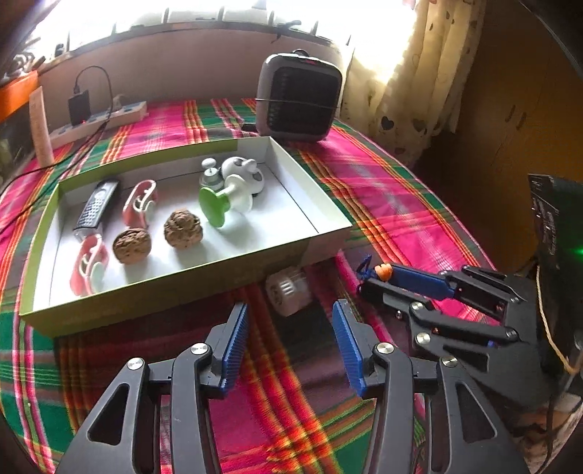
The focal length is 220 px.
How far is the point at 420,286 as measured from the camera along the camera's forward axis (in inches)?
5.72

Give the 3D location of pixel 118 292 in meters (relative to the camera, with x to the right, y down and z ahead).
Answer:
(-0.087, 0.022, 0.087)

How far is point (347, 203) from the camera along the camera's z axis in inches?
9.15

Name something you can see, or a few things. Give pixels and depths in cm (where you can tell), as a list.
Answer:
- shallow white box (330,237): 14.9 cm
- green-and-white spool (222,199): 15.8 cm
- grater (97,208)
- white round toy (242,171)
- charger (79,108)
- dark fan heater (299,97): 25.4 cm

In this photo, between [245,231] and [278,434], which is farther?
[245,231]

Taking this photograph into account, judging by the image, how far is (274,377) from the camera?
112mm

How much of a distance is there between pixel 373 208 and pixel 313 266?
119 mm

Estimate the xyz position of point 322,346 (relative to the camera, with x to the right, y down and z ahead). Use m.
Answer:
(0.019, 0.061, 0.130)

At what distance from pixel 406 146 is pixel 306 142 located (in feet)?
2.005

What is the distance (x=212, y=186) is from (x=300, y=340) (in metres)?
0.147

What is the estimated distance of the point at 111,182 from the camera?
0.150 meters

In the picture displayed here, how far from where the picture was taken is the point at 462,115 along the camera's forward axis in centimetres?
61.7

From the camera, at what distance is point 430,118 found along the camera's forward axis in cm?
62.7

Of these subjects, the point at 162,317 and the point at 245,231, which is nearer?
the point at 162,317

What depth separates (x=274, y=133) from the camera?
0.288 meters

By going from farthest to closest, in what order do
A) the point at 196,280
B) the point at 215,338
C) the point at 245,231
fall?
the point at 245,231
the point at 196,280
the point at 215,338

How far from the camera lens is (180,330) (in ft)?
0.382

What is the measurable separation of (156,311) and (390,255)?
0.638 ft
